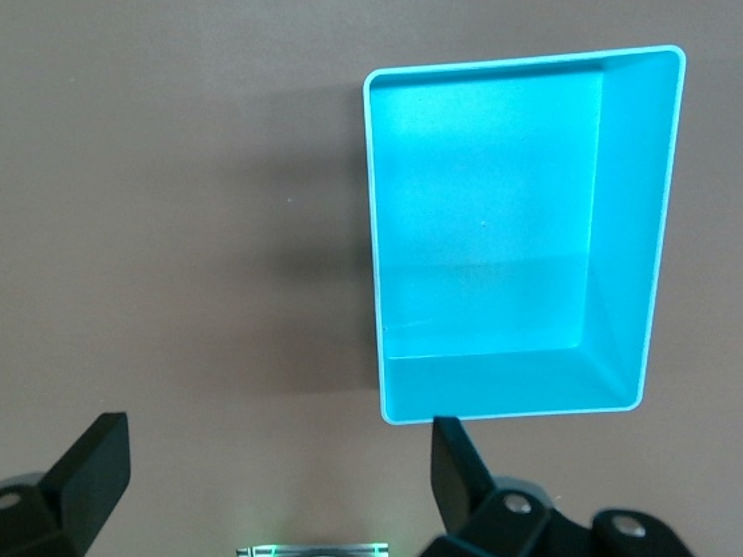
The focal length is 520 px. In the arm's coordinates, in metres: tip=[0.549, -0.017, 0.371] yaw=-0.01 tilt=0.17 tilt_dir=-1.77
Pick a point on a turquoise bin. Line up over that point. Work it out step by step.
Turquoise bin: pixel (522, 172)
Where the gripper would land: (316, 198)
Error right in the picture: about 0.204 m
Error up in the picture: about 0.026 m
Picture right, in the arm's axes = (cos(yaw), sin(yaw)) = (cos(-0.01), sin(-0.01)) = (1.000, -0.010)
Picture up, in the arm's axes = (-sin(yaw), cos(yaw)) = (0.010, 1.000)
Move = error right * picture right + error up * picture up = 0.204 * (1.000, -0.010) + 0.026 * (0.010, 1.000) = (0.204, 0.024) m
Target = tip + move = (0.549, -0.017) + (0.204, 0.024) = (0.753, 0.007) m
Length of the move = sqrt(0.204^2 + 0.024^2) = 0.205 m
Lined up to begin with (within 0.02 m)? 0.205 >= 0.02, so no
